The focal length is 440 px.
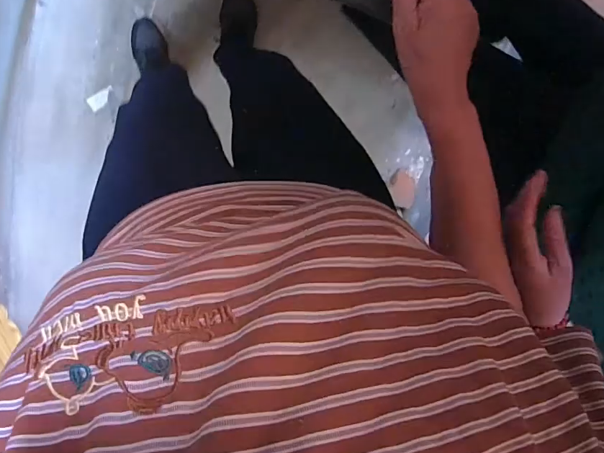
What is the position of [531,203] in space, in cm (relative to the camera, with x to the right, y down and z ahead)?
(21.0, -1.5, 36.1)

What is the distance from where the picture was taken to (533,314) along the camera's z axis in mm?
379

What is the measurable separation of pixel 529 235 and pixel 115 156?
0.515 meters

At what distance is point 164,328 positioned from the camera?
204mm

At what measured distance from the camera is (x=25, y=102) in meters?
1.243

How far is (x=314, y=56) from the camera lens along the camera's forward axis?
1139 millimetres

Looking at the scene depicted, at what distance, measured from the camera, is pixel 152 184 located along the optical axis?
550 millimetres

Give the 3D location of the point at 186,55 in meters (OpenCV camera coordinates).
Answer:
(-0.291, -0.449, 1.073)

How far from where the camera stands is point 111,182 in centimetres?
53.3

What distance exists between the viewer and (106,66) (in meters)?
1.220

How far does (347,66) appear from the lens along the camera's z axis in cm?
118.3

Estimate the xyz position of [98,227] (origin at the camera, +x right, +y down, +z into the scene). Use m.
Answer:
(-0.244, 0.004, 0.495)

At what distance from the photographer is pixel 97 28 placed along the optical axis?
112.6cm
